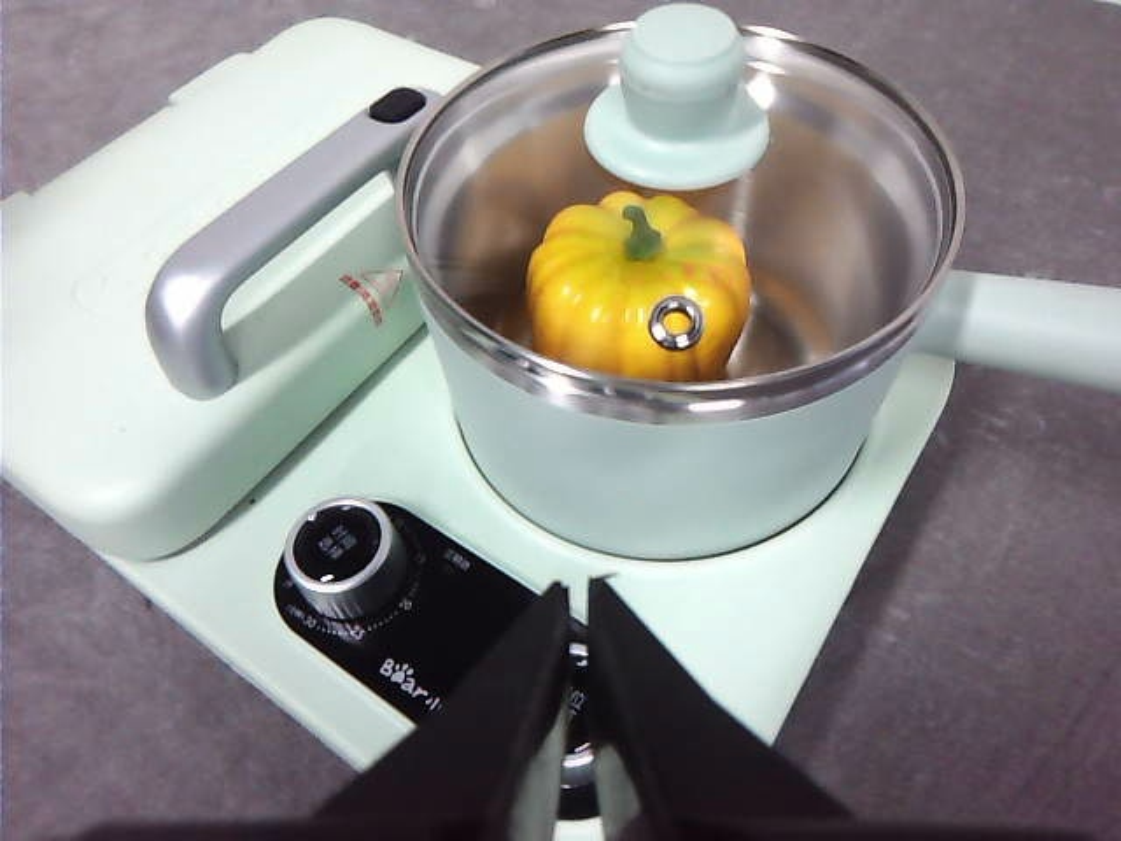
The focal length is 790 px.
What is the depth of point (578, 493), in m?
0.235
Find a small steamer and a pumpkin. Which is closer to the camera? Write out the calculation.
Small steamer: at (683, 440), depth ≈ 20.1 cm
Pumpkin: at (634, 289), depth ≈ 25.5 cm
Compare the depths: 20.1 < 25.5
Answer: small steamer
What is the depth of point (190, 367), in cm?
25.1
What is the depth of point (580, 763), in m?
0.206
